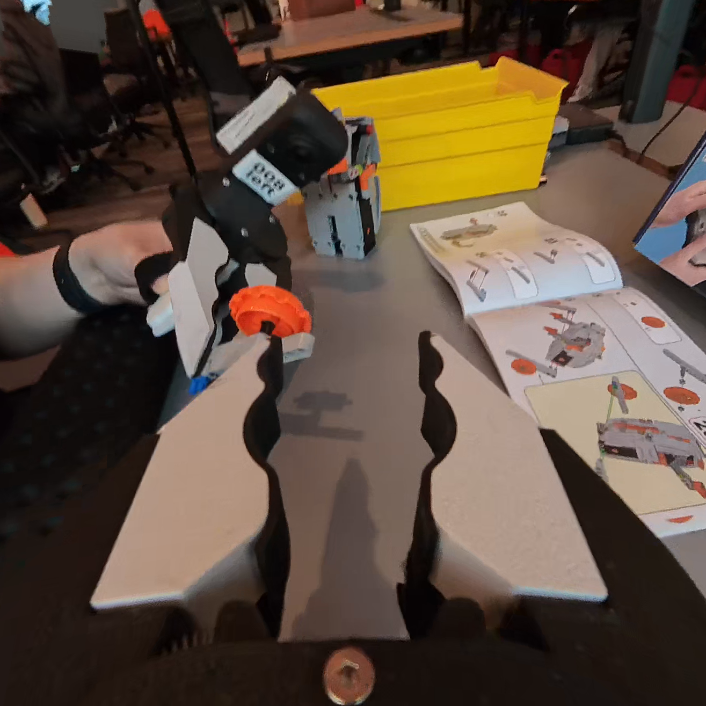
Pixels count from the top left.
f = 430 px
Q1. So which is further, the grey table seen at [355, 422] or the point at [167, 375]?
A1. The point at [167, 375]

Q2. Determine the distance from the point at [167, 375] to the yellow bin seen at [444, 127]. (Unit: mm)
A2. 361 millimeters

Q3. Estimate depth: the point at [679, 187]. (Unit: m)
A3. 0.306 meters

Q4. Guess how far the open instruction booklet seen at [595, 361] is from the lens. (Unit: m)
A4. 0.272 meters

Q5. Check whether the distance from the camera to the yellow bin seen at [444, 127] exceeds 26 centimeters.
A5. Yep

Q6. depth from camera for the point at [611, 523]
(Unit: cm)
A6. 7.1 centimeters

